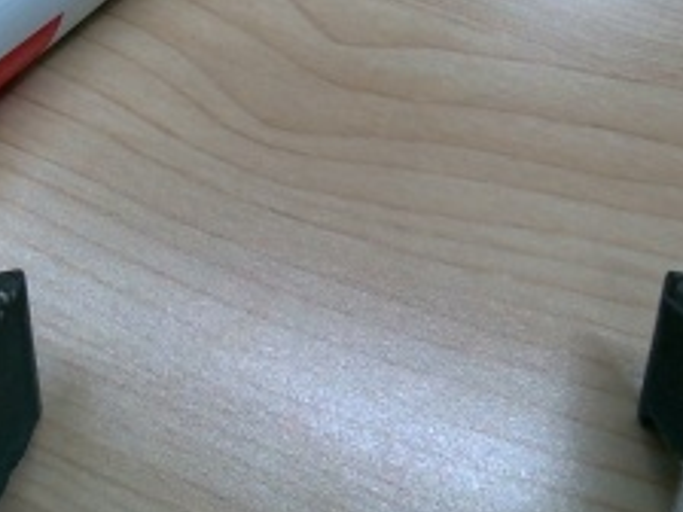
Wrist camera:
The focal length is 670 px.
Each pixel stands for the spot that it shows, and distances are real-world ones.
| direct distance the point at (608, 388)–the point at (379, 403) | 3.5 cm. |
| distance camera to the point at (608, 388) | 10.5 cm. |
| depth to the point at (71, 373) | 9.9 cm. |
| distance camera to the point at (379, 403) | 10.1 cm. |
